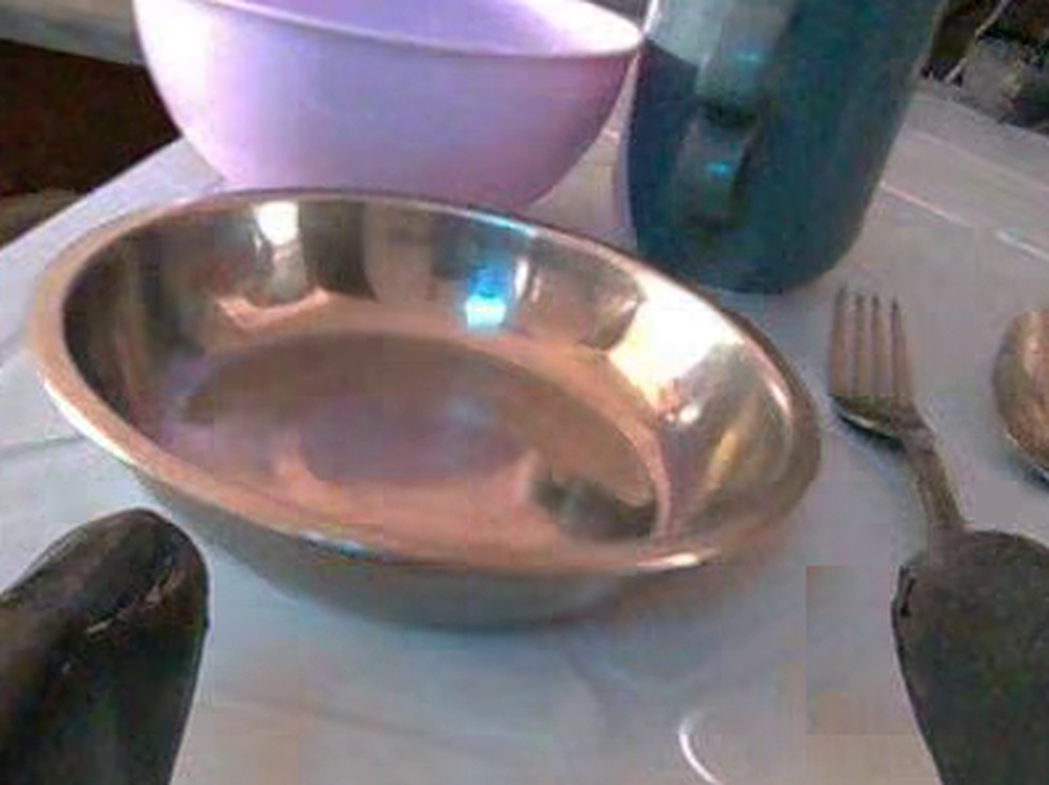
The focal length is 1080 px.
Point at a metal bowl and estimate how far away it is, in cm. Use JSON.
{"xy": [442, 416], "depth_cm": 21.8}
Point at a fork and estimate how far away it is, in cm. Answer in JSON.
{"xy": [870, 376], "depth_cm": 27.0}
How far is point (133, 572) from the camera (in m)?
0.085
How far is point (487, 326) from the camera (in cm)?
24.0
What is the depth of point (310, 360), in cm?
22.4
